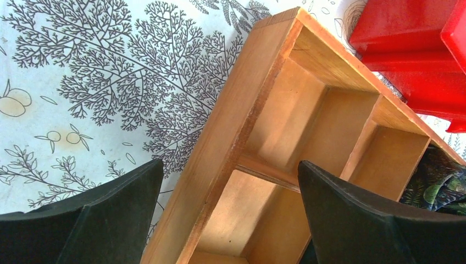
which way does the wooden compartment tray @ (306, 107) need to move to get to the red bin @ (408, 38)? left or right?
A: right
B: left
A
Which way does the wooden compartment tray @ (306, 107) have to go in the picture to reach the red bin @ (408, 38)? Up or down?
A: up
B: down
A
